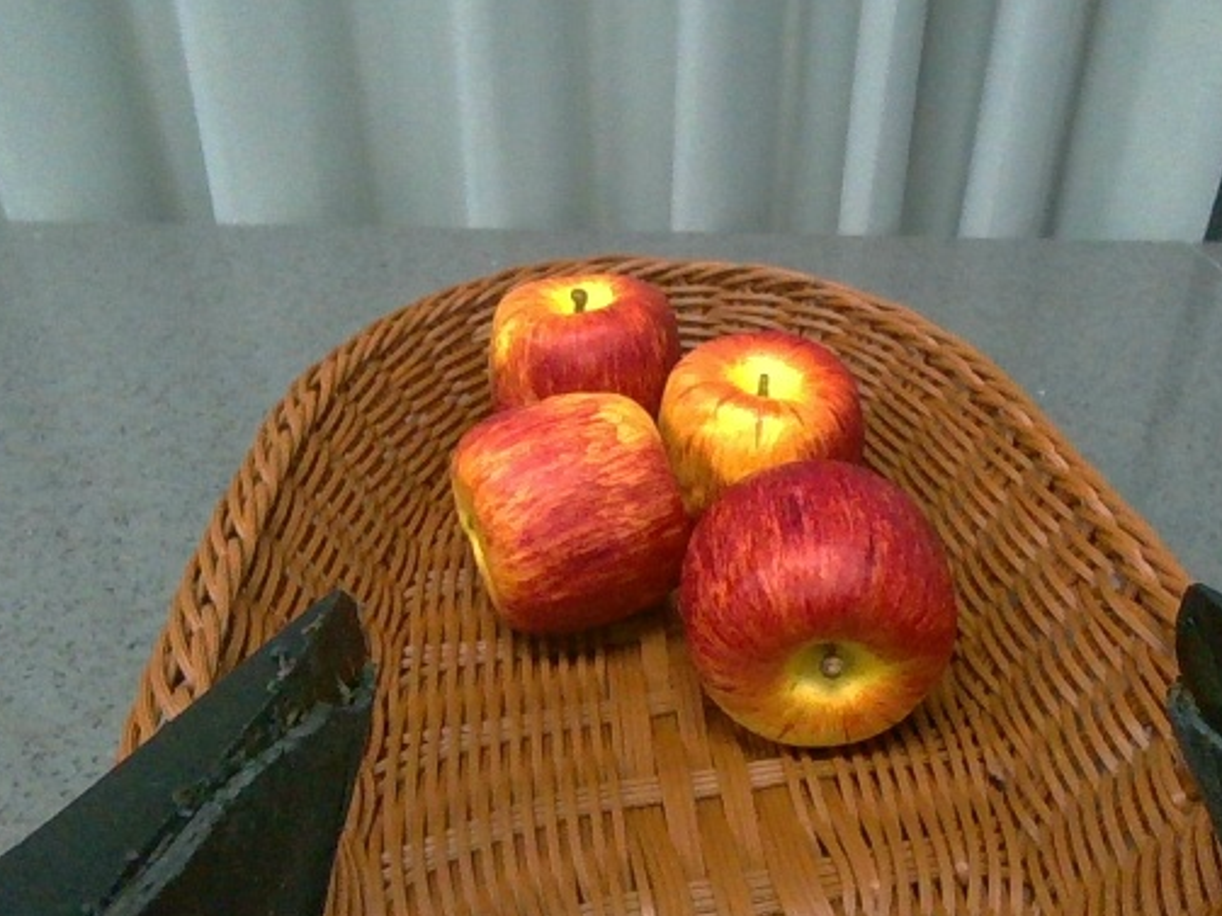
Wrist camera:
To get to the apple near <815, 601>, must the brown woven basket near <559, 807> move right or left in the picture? right
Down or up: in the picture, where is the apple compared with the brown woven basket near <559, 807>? up
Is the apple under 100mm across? Yes
